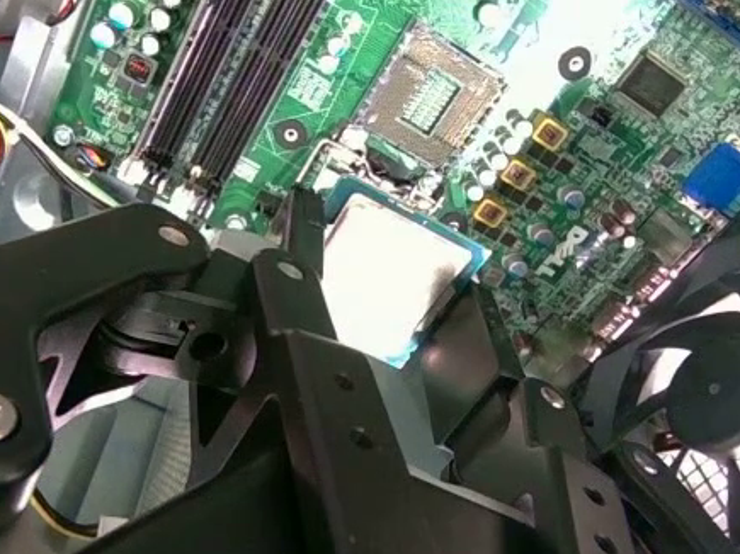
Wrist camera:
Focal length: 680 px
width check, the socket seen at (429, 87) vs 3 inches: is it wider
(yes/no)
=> no
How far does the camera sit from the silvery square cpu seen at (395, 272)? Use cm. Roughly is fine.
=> 15 centimeters
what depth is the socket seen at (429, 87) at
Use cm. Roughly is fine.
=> 24 centimeters
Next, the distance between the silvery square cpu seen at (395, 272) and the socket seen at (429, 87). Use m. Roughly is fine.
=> 0.12 meters
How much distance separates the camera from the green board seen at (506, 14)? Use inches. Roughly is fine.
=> 9 inches
